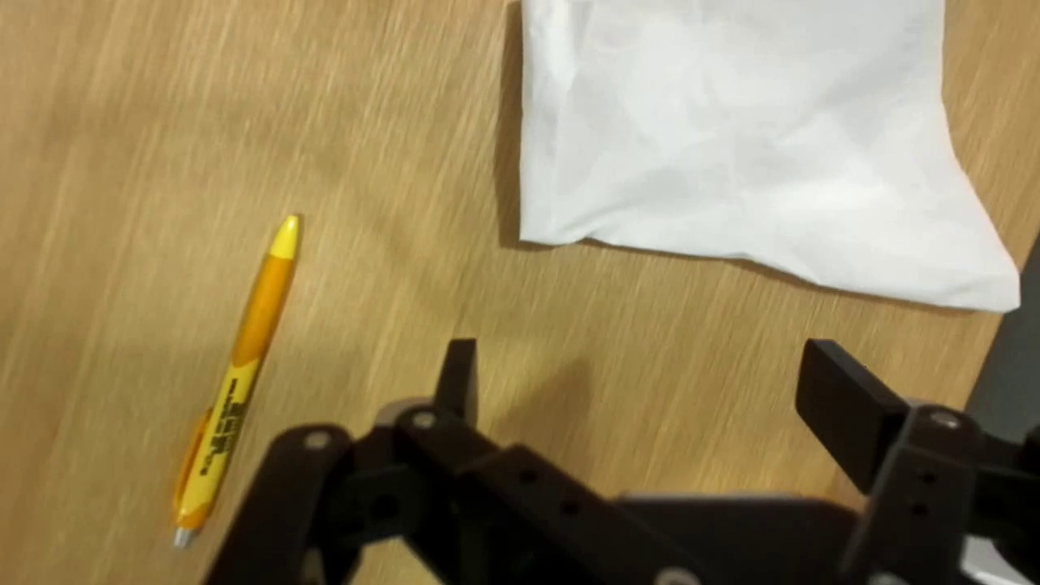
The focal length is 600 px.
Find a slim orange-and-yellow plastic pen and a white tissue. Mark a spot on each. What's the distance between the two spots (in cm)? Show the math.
Slim orange-and-yellow plastic pen: at (200, 478), depth ~ 23.4 cm
White tissue: at (738, 135), depth ~ 24.7 cm
Difference across the image ~ 25.6 cm
Depth difference = 24.7 - 23.4 = 1.3 cm
Straight-line distance = sqrt(difference across the image**2 + depth difference**2) = sqrt(25.6**2 + 1.3**2) = 25.6 cm
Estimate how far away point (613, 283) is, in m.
0.252
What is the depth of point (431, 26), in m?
0.227
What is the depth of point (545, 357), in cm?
25.3
